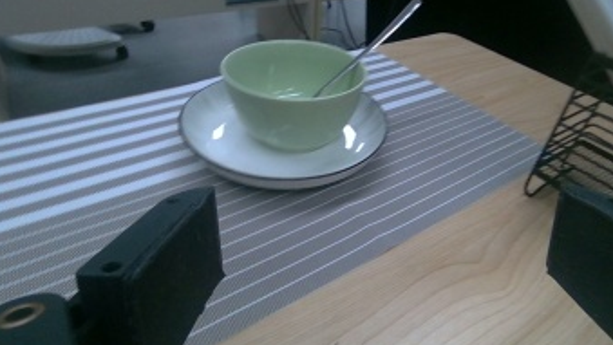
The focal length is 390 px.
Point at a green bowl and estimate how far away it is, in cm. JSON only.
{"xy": [275, 71], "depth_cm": 37.4}
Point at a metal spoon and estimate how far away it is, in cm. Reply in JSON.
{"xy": [414, 4], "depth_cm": 34.1}
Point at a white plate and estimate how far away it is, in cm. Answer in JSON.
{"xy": [313, 165], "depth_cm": 33.4}
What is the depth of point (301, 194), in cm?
31.6
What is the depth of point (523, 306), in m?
0.253
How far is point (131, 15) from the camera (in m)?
1.254
